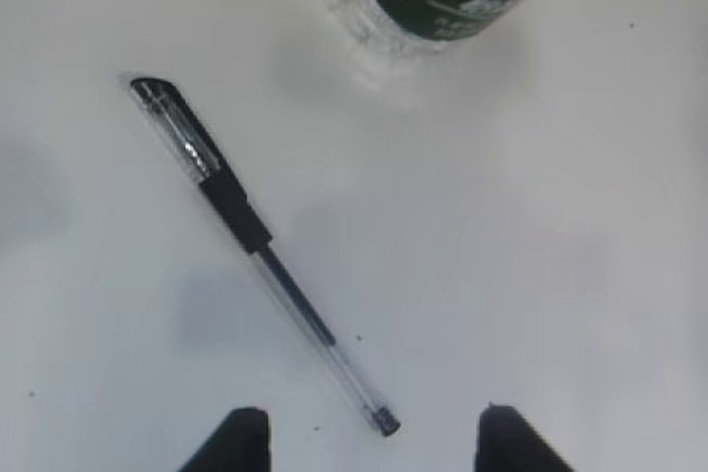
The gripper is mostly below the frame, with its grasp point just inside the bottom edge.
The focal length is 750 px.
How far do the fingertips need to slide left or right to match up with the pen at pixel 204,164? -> left: 0.056 m
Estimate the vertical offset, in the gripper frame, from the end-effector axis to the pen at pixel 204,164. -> up: 0.012 m
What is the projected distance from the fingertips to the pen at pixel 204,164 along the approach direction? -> 0.149 m
